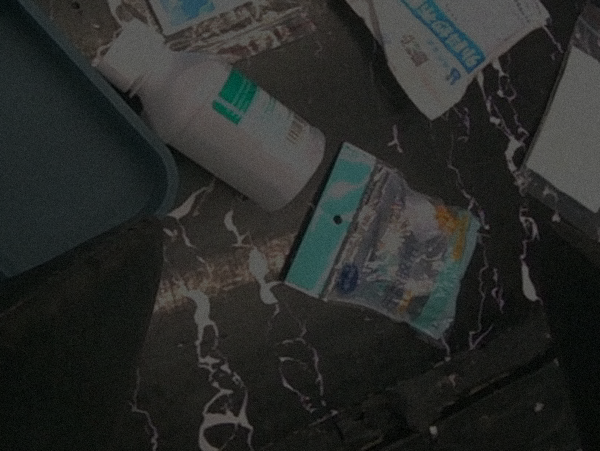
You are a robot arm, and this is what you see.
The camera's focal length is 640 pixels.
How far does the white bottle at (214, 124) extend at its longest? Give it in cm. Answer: 9.9
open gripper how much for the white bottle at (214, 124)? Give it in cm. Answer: 4.2
